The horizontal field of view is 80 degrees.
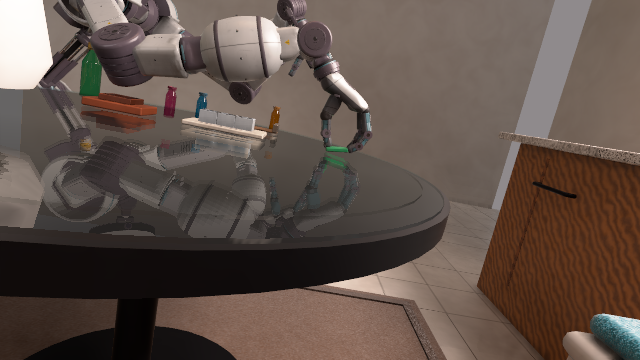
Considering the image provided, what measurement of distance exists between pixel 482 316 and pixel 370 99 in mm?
3223

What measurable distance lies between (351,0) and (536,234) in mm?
3565

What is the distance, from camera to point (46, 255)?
255 millimetres

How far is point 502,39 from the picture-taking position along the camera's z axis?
4.597 meters

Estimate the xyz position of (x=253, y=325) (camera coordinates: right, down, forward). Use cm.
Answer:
(-25.5, 55.8, 145.3)

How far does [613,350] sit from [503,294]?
1.295m

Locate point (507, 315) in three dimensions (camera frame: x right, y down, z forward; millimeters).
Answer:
(978, 707, 1976)

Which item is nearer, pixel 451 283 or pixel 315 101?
pixel 451 283

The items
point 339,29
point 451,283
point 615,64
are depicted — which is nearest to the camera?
point 451,283

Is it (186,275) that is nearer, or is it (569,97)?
(186,275)

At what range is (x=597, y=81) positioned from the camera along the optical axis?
9.307 ft

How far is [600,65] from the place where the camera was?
9.311 ft

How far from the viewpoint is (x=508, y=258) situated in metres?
2.061

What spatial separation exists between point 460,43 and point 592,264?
3.714 meters

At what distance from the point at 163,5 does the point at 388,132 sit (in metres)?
3.585

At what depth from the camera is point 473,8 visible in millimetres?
4511

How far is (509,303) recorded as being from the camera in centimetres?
197.9

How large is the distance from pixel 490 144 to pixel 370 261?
4.967 m

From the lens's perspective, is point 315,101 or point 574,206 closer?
point 574,206

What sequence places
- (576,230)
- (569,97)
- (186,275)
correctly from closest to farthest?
(186,275) → (576,230) → (569,97)

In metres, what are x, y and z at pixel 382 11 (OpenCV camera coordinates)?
(0.739, -1.991, 4.479)

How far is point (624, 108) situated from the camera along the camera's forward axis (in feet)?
8.373

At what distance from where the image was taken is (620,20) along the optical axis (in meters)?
2.731
